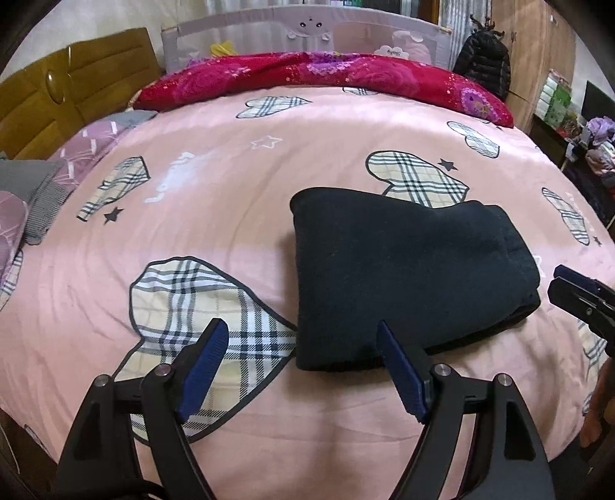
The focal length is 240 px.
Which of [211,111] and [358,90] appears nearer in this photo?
[211,111]

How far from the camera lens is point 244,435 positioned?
0.445 ft

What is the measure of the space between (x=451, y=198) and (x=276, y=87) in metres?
0.705

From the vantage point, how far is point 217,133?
453 mm

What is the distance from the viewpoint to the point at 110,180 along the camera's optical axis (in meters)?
0.375

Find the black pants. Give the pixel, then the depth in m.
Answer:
[407, 269], 0.165 m

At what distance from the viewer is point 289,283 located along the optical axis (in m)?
0.227

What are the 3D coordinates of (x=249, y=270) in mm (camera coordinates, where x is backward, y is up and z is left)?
(-238, -13, 55)

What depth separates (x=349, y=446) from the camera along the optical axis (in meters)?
0.130

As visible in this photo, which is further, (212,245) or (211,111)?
(211,111)

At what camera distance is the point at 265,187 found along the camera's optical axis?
32.2 cm

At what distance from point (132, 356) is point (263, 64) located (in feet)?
3.032

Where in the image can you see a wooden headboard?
[57,103]

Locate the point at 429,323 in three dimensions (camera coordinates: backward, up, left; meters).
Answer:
(-0.141, -0.045, -0.086)

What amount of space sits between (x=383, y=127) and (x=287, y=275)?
0.437m

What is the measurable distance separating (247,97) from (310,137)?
1.318 feet

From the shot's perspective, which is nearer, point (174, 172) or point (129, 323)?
point (129, 323)

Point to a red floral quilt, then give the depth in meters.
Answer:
(327, 77), 0.649 meters

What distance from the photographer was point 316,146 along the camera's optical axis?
0.394m

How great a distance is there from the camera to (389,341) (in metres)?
0.103

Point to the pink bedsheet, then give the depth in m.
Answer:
(230, 192), 0.319 m

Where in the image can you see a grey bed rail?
[307, 34]
